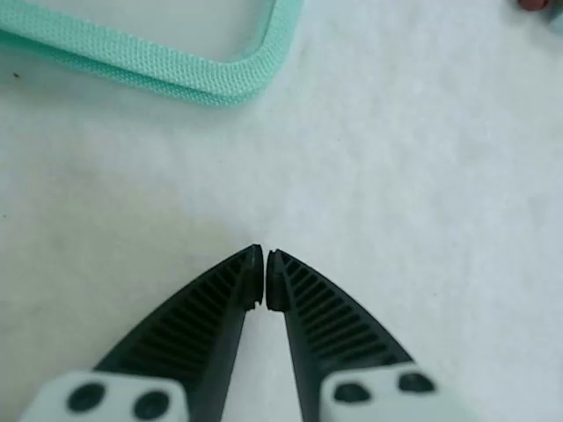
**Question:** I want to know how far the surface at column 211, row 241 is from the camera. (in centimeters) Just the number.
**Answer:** 16.4

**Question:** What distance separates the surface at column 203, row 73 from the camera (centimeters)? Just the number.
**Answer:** 15.6

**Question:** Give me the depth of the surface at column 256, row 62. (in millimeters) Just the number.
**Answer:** 162

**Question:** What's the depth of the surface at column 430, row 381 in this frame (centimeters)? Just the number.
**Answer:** 8.0

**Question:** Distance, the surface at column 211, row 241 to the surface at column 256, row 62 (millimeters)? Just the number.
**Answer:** 75

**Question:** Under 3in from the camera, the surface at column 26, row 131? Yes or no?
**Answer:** no

